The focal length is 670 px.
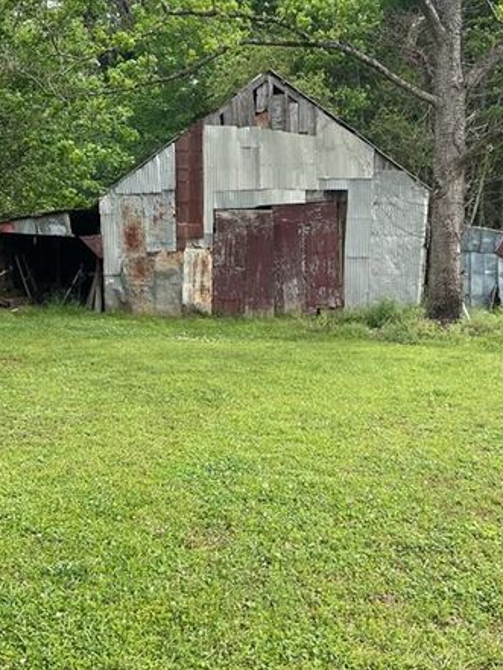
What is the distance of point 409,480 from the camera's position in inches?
169

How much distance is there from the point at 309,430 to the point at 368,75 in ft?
55.4

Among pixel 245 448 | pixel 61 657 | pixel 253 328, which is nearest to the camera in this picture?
pixel 61 657

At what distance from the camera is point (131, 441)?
4.90 meters

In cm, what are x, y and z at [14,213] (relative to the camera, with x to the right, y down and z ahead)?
(-482, -247, 1374)

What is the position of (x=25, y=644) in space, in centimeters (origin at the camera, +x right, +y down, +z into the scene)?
(-89, 121, 263)

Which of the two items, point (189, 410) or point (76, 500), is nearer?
point (76, 500)

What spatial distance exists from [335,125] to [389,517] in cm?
915

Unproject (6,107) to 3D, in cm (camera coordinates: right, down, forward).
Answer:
(-432, -402, 1192)

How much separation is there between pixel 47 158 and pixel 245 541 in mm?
11256

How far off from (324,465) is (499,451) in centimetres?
138

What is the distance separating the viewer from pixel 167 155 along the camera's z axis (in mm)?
11925

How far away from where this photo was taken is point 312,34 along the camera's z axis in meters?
11.3

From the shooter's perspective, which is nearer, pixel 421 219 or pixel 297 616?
pixel 297 616

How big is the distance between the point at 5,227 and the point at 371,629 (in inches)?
443

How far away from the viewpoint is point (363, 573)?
319 centimetres

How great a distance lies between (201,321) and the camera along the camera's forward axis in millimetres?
11750

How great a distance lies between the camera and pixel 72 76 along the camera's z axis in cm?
1239

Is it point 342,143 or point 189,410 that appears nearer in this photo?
point 189,410

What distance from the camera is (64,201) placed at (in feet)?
46.1

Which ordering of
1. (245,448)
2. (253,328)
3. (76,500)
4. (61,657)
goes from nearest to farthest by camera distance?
(61,657) → (76,500) → (245,448) → (253,328)

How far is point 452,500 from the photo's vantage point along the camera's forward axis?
4.03 m

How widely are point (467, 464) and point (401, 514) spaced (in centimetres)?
104
